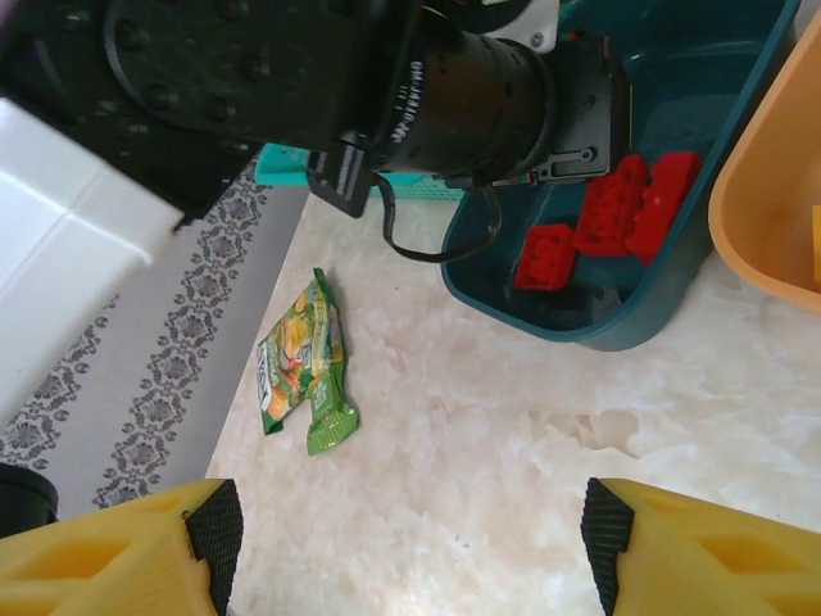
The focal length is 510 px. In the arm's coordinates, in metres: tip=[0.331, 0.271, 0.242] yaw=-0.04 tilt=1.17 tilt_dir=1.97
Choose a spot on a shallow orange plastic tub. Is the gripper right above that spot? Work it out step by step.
Shallow orange plastic tub: at (767, 186)
Where the gripper would land: (761, 566)
Offset right in the image: about 0.065 m
Offset up in the image: about 0.167 m
Image right, in the arm's axes = (cos(yaw), sin(yaw)) = (cos(-0.04), sin(-0.04)) = (0.999, -0.040)
Image up, in the arm's axes = (-sin(yaw), cos(yaw)) = (0.040, 0.999)
Move = offset right * image right + offset up * image up = 0.065 * (0.999, -0.040) + 0.167 * (0.040, 0.999) = (0.072, 0.164) m
Goal = tip + move = (0.331, 0.271) + (0.072, 0.164) = (0.403, 0.435) m
Length of the move = sqrt(0.072^2 + 0.164^2) = 0.179 m
Lined up (within 0.02 m)? 0.179 >= 0.02, so no
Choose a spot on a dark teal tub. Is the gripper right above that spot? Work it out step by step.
Dark teal tub: at (702, 58)
Where the gripper would land: (761, 566)
Offset right in the image: about 0.065 m, after correcting for the viewing angle (in raw pixels, the point is left of the landing spot)
Offset up in the image: about 0.307 m
Image right, in the arm's axes = (cos(yaw), sin(yaw)) = (cos(-0.04), sin(-0.04)) = (0.999, -0.040)
Image up, in the arm's axes = (-sin(yaw), cos(yaw)) = (0.040, 0.999)
Move = offset right * image right + offset up * image up = 0.065 * (0.999, -0.040) + 0.307 * (0.040, 0.999) = (0.077, 0.304) m
Goal = tip + move = (0.331, 0.271) + (0.077, 0.304) = (0.408, 0.575) m
Length of the move = sqrt(0.077^2 + 0.304^2) = 0.314 m
Lined up (within 0.02 m)? 0.314 >= 0.02, so no
